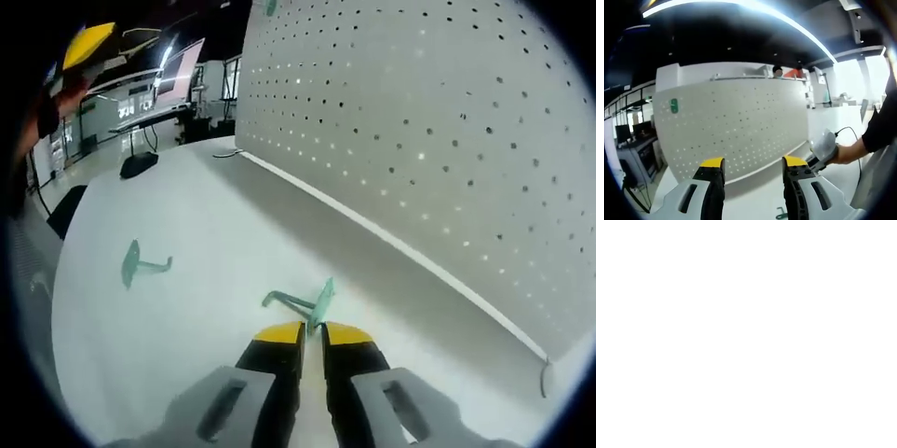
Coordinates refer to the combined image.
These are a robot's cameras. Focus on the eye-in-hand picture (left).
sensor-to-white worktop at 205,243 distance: 16.8 cm
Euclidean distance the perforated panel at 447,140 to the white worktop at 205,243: 23.9 cm
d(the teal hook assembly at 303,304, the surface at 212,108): 549.9 cm
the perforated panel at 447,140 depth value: 12.7 cm
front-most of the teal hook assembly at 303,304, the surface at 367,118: The teal hook assembly at 303,304
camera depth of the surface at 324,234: 20.6 cm
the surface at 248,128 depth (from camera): 32.6 cm
